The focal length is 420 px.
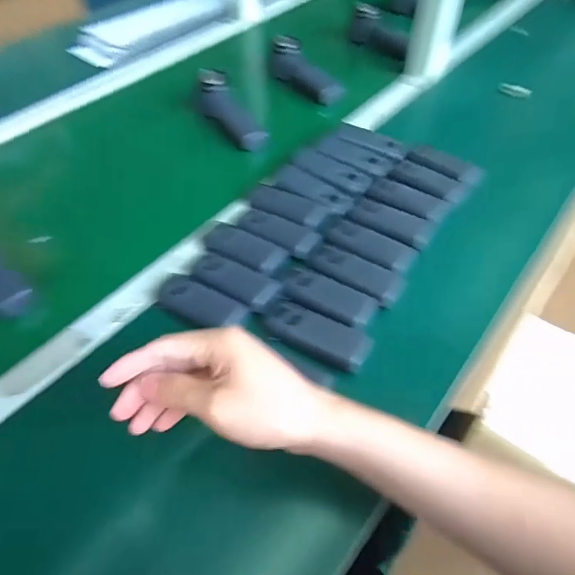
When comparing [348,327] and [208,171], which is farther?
[208,171]

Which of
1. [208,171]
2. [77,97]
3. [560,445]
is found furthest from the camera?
[208,171]

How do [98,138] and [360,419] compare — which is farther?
[98,138]

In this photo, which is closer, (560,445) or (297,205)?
(297,205)

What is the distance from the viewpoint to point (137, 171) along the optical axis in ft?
2.920

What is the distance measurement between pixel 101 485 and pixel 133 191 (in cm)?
58.6

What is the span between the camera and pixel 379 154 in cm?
58.3

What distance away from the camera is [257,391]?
0.864 ft

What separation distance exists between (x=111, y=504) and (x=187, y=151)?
736 millimetres

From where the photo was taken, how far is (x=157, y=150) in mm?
901

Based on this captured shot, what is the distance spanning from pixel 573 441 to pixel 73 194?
3.276 feet

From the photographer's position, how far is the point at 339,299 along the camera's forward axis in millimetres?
430

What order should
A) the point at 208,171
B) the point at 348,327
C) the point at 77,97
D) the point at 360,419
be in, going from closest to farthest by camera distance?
the point at 360,419, the point at 348,327, the point at 77,97, the point at 208,171

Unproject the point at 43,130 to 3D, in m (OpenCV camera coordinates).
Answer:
(-0.433, -0.278, 0.743)

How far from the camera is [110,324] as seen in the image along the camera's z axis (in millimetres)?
432

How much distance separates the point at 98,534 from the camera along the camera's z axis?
0.778m

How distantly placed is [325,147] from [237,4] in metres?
0.533

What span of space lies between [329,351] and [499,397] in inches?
19.54

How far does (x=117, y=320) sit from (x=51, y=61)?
913mm

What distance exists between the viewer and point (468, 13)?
103.5 centimetres

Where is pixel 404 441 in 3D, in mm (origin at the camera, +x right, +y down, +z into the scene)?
(75, 99, 269)

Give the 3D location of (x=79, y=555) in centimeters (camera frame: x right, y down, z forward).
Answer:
(-37.4, 48.2, 75.4)

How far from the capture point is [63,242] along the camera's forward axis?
2.779 feet
